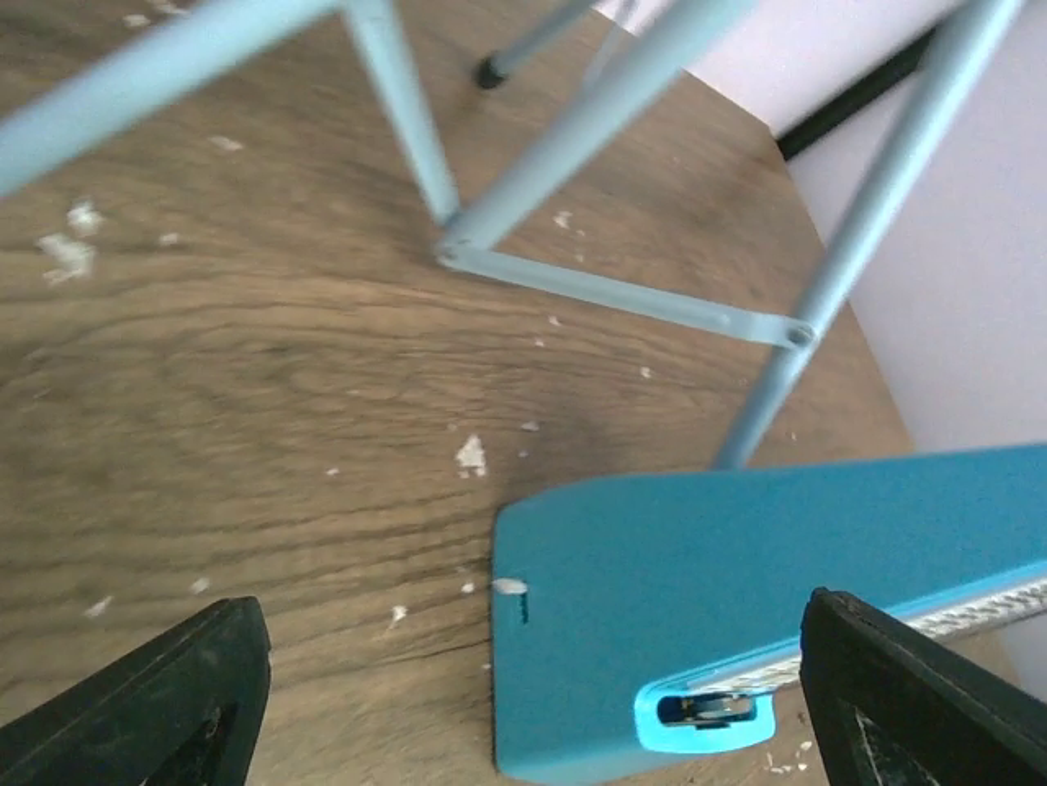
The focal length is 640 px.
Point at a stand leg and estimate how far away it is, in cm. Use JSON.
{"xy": [689, 25], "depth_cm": 19.5}
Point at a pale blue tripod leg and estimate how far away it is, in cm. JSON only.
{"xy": [193, 48], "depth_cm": 14.2}
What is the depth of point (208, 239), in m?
0.24
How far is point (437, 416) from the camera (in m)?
0.28
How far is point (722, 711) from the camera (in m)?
0.23
